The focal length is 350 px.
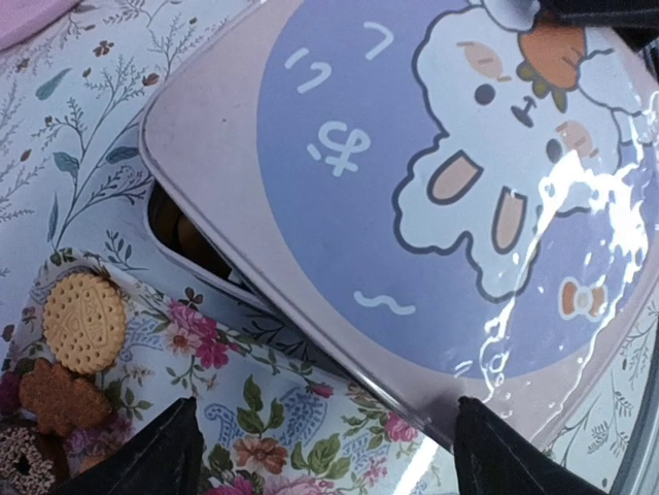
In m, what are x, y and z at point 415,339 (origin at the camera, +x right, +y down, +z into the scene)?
(0.027, 0.029, 0.100)

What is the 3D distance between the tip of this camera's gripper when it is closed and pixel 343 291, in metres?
0.039

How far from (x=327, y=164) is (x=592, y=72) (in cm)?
11.5

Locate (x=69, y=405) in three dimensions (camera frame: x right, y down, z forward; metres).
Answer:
(-0.120, 0.076, 0.122)

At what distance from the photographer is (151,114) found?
0.345ft

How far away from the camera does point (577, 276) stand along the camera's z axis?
98 mm

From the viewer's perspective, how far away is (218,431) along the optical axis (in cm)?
14.0

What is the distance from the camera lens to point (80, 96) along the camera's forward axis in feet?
0.582

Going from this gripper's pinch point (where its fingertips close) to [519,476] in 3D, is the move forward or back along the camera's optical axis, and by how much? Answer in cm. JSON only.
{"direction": "back", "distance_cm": 4.0}

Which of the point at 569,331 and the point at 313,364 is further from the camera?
the point at 313,364

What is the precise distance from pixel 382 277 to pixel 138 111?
17.4cm

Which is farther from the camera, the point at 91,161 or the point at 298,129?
the point at 91,161

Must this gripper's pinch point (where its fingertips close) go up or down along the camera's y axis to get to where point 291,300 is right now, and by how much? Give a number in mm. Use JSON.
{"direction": "up", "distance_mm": 35}

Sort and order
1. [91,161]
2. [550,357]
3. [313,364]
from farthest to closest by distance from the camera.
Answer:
[91,161], [313,364], [550,357]

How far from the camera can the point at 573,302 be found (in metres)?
0.097

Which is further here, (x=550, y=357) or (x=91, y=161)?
(x=91, y=161)

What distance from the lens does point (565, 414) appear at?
0.095 m

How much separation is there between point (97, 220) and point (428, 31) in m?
0.179

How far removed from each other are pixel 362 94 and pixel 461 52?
4.0 centimetres

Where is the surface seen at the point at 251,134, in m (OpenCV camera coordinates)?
(-0.023, -0.033, 0.104)

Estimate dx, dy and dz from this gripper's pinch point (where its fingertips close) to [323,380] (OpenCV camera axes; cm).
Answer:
(-0.1, 0.8, 5.1)

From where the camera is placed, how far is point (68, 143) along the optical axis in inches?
6.64

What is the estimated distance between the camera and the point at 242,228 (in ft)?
0.333

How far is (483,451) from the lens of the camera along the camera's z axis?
0.236ft

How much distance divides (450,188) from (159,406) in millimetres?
153

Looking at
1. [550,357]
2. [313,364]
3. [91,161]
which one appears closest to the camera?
[550,357]

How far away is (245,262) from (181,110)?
2.19 inches
